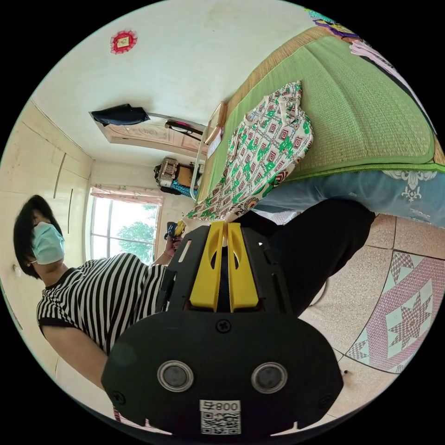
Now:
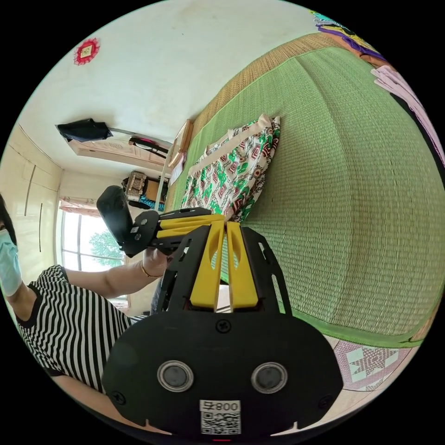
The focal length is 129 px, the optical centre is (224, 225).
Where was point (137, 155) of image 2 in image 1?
[170, 141]
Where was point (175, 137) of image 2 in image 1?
[209, 119]
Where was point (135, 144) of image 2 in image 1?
[170, 127]
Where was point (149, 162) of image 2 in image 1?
[181, 149]
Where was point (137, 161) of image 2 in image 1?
[170, 147]
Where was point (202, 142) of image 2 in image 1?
[240, 113]
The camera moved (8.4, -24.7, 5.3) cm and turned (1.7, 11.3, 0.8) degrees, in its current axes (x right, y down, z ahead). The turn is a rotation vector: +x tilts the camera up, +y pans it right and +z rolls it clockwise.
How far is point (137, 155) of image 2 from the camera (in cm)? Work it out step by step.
Same point in image 1: (170, 141)
Lens distortion: too large to triangulate
Depth by eye ~ 148.1 cm
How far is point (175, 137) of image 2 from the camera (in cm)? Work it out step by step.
Same point in image 1: (209, 119)
Lens distortion: too large to triangulate
Depth by eye ~ 107.1 cm
